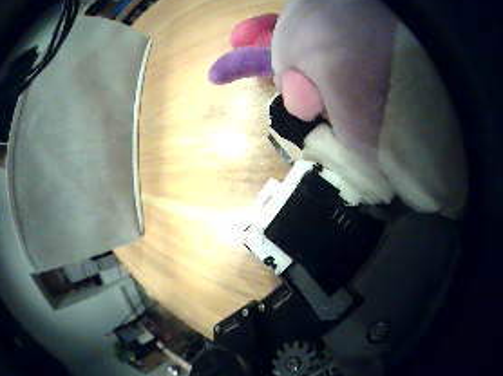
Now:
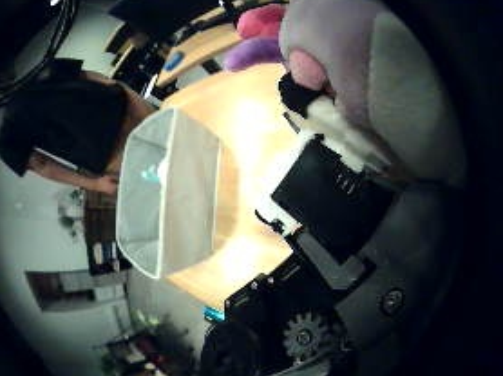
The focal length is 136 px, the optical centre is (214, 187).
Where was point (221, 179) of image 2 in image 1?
[144, 88]
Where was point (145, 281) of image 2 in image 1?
hidden
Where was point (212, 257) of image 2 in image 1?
[146, 238]
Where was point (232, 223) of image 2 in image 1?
[159, 164]
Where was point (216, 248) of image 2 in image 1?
[146, 221]
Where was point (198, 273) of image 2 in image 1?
[140, 262]
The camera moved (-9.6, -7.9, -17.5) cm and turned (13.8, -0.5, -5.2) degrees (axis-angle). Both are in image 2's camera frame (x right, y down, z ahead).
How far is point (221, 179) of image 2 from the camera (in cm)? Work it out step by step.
Match in image 1: (144, 88)
Lens distortion: too large to triangulate
Depth by eye ≈ 33.9 cm
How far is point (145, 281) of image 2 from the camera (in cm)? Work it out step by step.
Match in image 1: hidden, so can't triangulate
Depth by eye ≈ 180.2 cm
